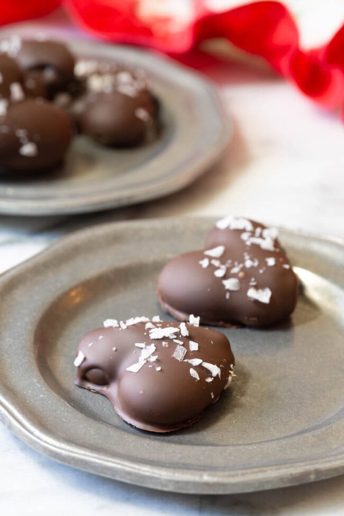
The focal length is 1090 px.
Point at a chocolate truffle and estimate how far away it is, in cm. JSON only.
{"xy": [155, 370], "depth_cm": 30.6}
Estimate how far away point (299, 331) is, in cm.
34.9
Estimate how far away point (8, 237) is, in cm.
40.5
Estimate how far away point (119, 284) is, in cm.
36.7
